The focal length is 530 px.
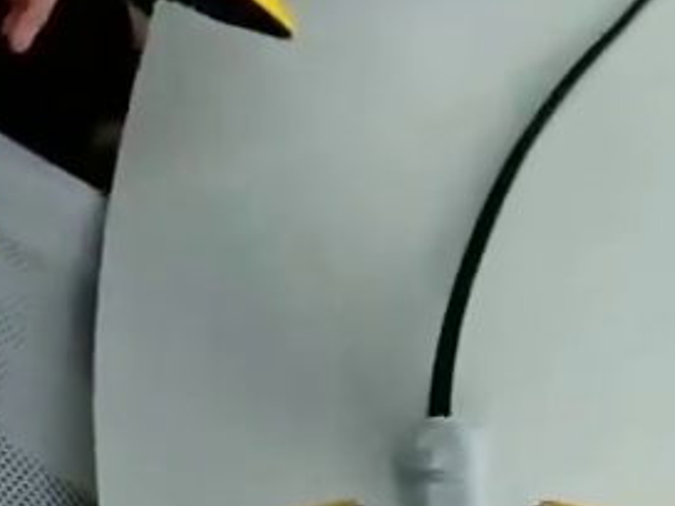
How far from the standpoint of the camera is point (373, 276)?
0.597 feet

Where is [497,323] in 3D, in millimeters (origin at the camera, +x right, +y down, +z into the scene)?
(49, 22, 157)

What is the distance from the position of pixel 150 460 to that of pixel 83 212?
149 millimetres

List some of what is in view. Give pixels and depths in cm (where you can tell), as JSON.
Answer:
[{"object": "gland", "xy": [442, 484], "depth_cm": 11.9}, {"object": "cable", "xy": [507, 172]}]

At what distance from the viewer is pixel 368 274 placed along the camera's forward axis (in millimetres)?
183

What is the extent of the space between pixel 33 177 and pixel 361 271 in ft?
0.61

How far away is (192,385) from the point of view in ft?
0.59

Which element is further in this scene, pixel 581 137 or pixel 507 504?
pixel 581 137

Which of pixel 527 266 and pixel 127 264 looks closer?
pixel 527 266

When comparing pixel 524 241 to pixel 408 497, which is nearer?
pixel 408 497

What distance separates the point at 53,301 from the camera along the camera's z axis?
0.23 m

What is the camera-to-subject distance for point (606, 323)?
0.14 m

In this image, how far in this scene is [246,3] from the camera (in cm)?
19.5

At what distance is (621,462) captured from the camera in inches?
4.72

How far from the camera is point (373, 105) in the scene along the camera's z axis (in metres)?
0.24

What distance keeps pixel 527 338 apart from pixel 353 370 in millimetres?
55

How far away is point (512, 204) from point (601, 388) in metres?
0.07

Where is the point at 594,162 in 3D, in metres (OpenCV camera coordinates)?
(0.097, -0.035, 0.180)
